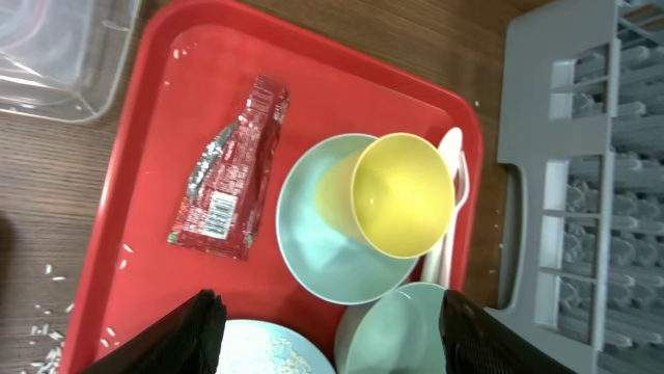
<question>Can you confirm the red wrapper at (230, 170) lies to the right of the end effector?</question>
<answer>No</answer>
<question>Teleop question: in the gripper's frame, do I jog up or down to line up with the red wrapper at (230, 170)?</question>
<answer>down</answer>
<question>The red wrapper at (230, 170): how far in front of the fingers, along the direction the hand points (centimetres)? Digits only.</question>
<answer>14.9</answer>
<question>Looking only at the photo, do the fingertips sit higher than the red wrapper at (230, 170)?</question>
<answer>No</answer>
